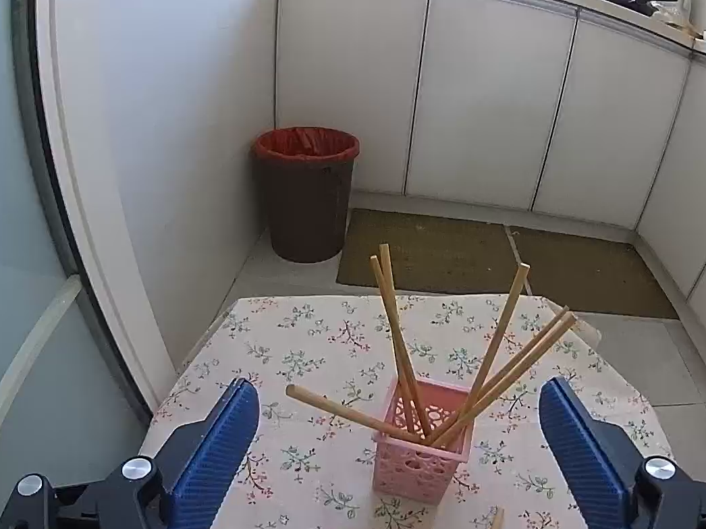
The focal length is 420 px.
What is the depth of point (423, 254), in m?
1.154
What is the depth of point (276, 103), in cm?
108.0
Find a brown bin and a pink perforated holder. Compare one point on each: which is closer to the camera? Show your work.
Brown bin: pixel (302, 165), depth ≈ 88.9 cm
Pink perforated holder: pixel (418, 473), depth ≈ 33.0 cm
Depths: 33.0 < 88.9
Closer to the camera: pink perforated holder
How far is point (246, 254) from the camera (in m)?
1.061
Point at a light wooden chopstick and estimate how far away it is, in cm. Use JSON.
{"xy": [497, 521], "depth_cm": 34.1}
